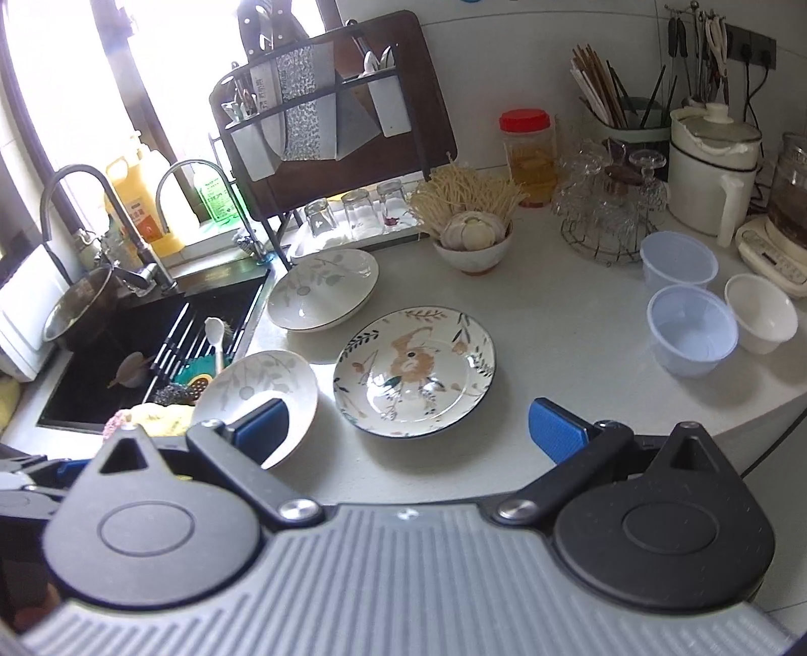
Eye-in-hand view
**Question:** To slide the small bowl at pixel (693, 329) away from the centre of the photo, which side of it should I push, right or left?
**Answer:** left

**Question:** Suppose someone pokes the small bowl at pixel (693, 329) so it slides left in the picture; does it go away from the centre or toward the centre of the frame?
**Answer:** toward the centre

